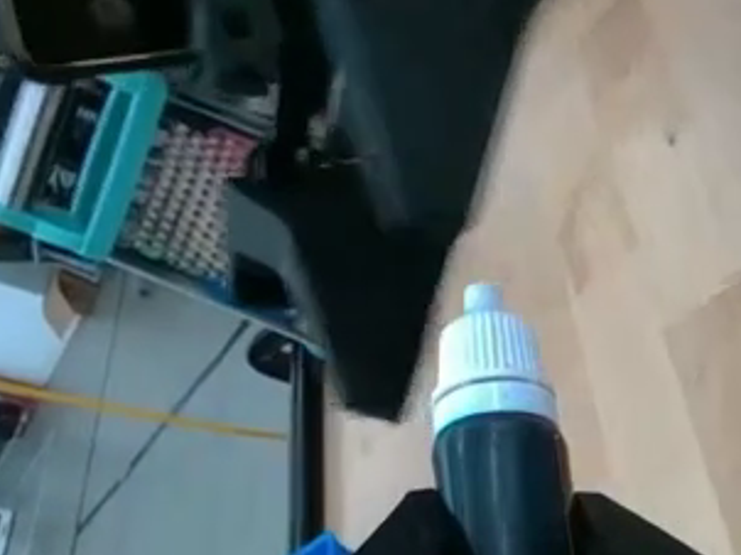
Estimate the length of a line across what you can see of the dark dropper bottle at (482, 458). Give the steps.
Real span ≈ 1.8 cm
Edge pixels: (432, 465), (566, 448)
Span in pixels = sqrt((566 - 432)^2 + (465 - 448)^2) = 135 px
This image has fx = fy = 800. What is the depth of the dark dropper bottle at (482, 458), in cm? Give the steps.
Depth = focal length * real span / span in pixels = 800 * 1.8 / 135 = 10.7 cm
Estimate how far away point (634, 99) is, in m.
0.411
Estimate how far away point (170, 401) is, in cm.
399.9
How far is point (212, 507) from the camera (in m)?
3.127
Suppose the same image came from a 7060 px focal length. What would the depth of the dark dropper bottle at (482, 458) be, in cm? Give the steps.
Depth = focal length * real span / span in pixels = 7060 * 1.8 / 135 = 94.1 cm
